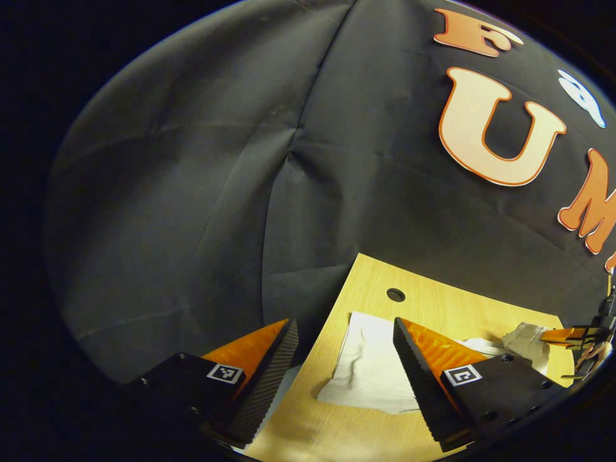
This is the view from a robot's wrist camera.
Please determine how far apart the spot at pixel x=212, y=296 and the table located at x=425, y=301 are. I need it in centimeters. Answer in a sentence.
The straight-line distance between the spot at pixel x=212, y=296 and the table located at x=425, y=301 is 65.1 cm.
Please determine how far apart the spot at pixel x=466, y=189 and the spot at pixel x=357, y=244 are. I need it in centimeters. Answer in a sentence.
The straight-line distance between the spot at pixel x=466, y=189 and the spot at pixel x=357, y=244 is 31.1 cm.
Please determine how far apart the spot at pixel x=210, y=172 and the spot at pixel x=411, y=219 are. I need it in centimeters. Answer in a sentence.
The straight-line distance between the spot at pixel x=210, y=172 and the spot at pixel x=411, y=219 is 51.4 cm.
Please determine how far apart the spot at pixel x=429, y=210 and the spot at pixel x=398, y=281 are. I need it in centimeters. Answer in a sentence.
The straight-line distance between the spot at pixel x=429, y=210 and the spot at pixel x=398, y=281 is 25.7 cm.
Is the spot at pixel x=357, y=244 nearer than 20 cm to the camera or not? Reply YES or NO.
NO
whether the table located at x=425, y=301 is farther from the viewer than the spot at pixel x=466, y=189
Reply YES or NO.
YES
